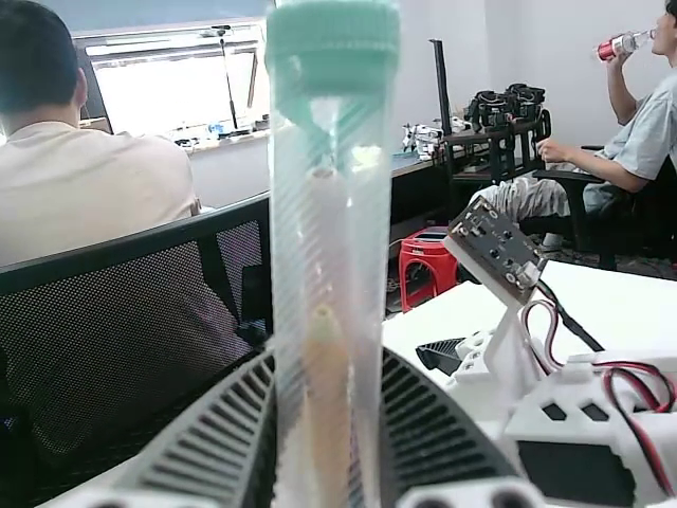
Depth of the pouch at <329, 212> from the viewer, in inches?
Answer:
around 3.6 in
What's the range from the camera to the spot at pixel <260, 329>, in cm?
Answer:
around 76.3 cm
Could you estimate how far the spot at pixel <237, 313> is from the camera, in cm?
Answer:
around 73.1 cm
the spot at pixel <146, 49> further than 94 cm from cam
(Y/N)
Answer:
Y
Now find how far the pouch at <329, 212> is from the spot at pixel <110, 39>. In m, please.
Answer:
around 1.974 m
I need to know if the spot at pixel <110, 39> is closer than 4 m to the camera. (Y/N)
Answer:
Y
